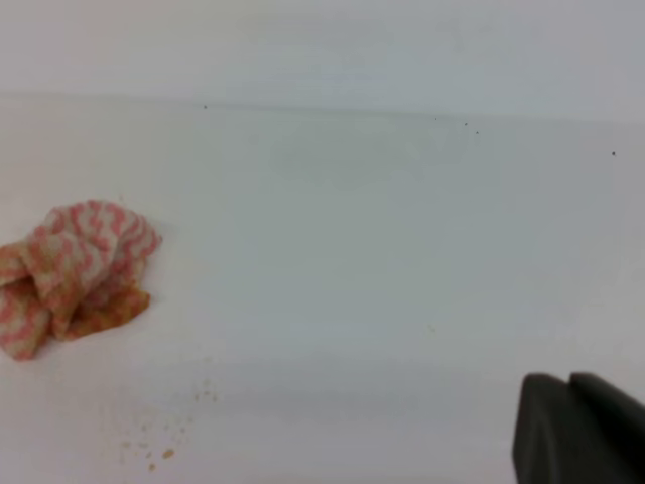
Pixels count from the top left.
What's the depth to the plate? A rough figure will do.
no plate visible
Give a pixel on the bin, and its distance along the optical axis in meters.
no bin visible
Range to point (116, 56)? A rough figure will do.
about 0.57 m
